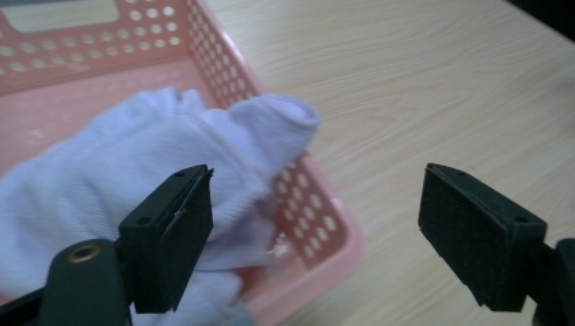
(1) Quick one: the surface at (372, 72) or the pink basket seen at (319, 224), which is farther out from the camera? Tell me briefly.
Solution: My answer is the surface at (372, 72).
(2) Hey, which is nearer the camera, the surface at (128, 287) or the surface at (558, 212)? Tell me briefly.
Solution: Going with the surface at (128, 287).
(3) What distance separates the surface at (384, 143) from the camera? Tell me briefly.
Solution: Maybe 30.3 cm.
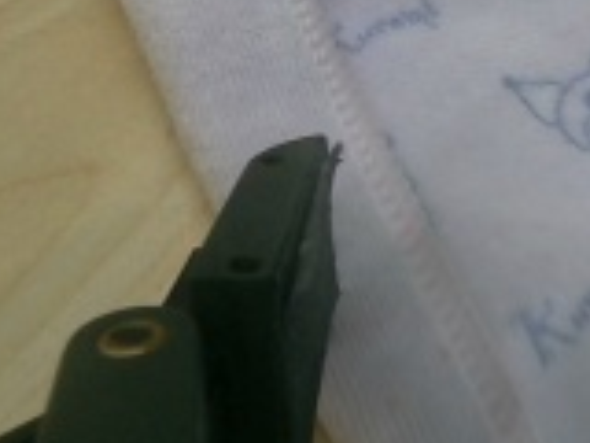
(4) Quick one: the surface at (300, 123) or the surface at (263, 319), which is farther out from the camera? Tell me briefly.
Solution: My answer is the surface at (300, 123).
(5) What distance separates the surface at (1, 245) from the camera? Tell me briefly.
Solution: Maybe 13.1 cm.
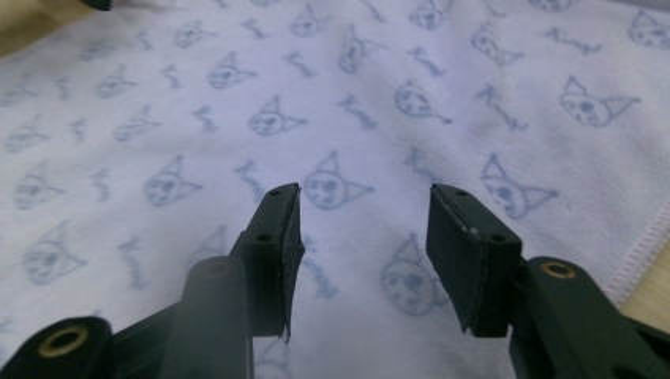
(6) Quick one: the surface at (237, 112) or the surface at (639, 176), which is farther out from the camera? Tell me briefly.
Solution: My answer is the surface at (237, 112).
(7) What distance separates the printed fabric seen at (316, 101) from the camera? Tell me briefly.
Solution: Maybe 20.0 cm.
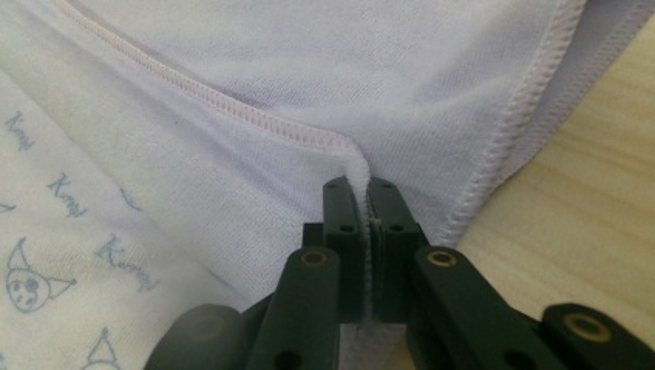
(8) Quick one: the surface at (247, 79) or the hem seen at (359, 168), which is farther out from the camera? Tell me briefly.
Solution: My answer is the surface at (247, 79).
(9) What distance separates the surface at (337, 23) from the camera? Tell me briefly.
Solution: Maybe 15.4 cm.
